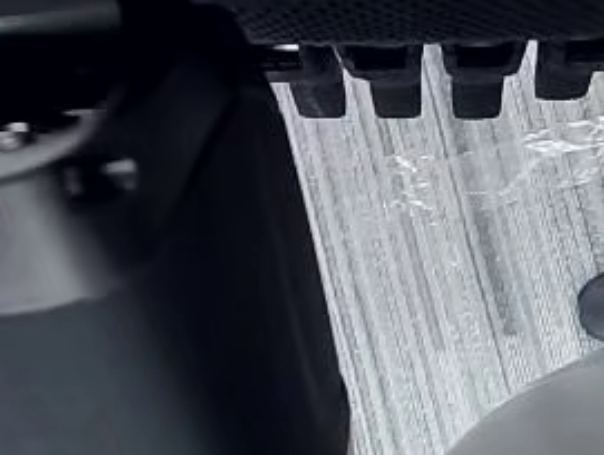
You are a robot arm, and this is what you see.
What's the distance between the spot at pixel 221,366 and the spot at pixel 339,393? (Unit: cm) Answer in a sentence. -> The vector from the spot at pixel 221,366 to the spot at pixel 339,393 has a length of 2.8 centimeters.
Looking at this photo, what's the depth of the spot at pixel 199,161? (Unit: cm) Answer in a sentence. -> The spot at pixel 199,161 lies at roughly 5.3 centimeters from the camera.
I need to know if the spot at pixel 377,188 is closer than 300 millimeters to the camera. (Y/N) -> N
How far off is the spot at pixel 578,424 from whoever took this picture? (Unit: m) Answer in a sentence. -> The depth of the spot at pixel 578,424 is 0.076 meters.
